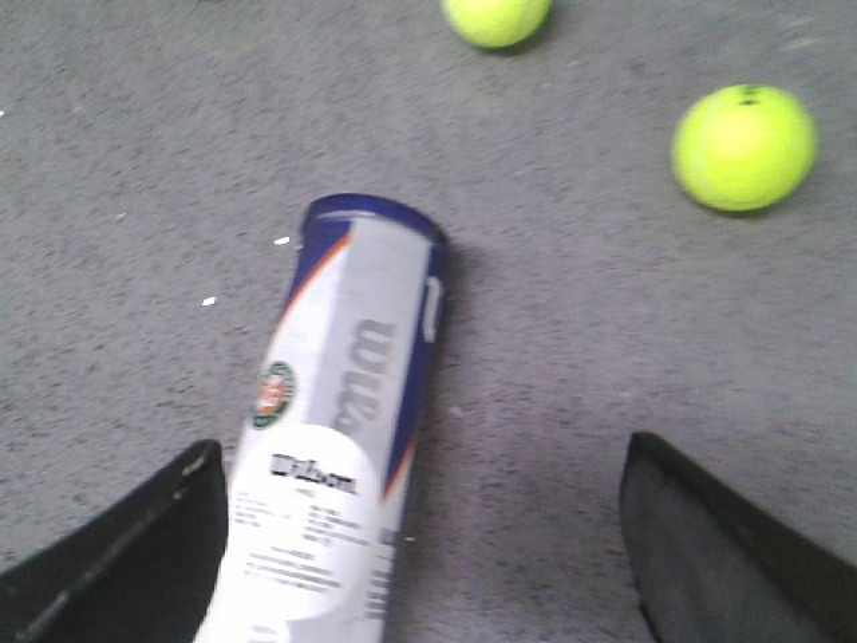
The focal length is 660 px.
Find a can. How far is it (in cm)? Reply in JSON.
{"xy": [319, 476], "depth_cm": 26.2}
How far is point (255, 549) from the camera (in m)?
0.252
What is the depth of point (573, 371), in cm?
35.1
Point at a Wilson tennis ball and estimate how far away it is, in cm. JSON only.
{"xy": [745, 141], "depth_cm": 34.0}
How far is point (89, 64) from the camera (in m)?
0.457
